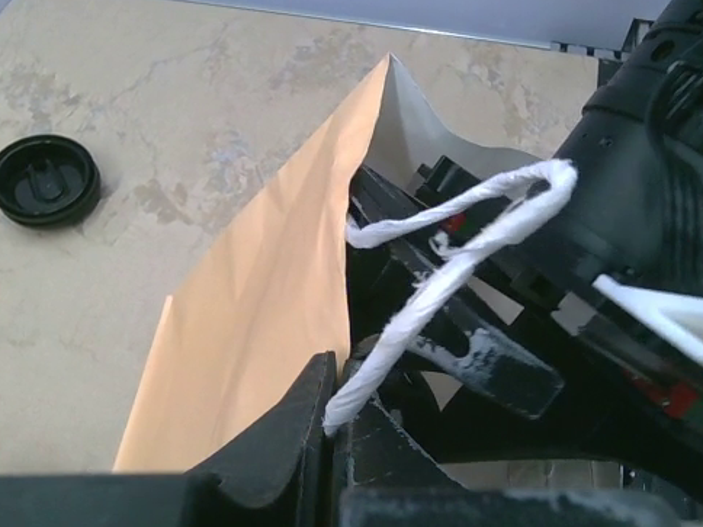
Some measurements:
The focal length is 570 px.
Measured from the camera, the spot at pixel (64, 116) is 60.4 centimetres away.
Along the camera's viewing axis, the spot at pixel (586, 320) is 11.5 centimetres out.
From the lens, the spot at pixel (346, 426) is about 9.8 centimetres away.
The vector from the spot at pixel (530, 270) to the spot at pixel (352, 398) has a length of 5.5 centimetres.
